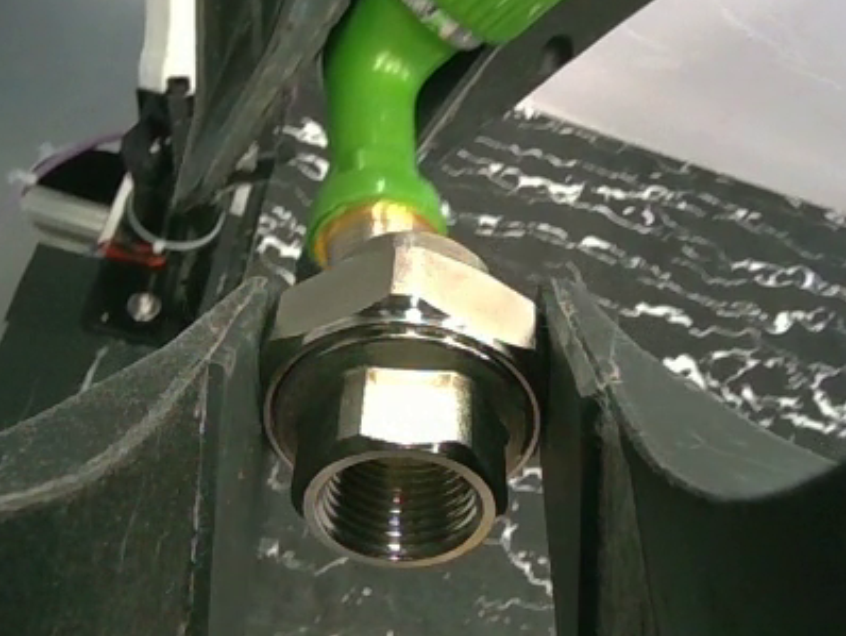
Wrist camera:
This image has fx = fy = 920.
how wide the fitting seen at 400,371 is (cm)?
approx. 3.7 centimeters

Tell me the distance from the viewpoint to the fitting seen at 400,371. Give it in cm.
approx. 11.7 centimeters

